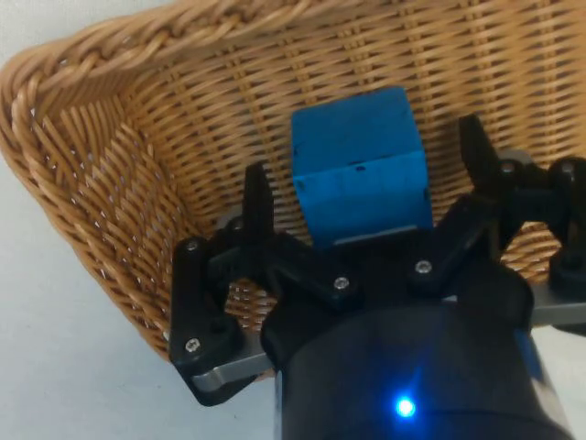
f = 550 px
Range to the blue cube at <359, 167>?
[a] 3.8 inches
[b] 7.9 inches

[b] 7.9 inches

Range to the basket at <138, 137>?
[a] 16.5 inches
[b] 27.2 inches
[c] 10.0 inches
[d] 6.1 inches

[c] 10.0 inches

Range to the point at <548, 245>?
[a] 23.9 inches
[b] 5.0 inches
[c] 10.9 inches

[c] 10.9 inches

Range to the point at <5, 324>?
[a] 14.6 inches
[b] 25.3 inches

[a] 14.6 inches

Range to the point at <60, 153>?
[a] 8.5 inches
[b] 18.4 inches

[a] 8.5 inches

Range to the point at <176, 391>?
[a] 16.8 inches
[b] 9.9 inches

[a] 16.8 inches

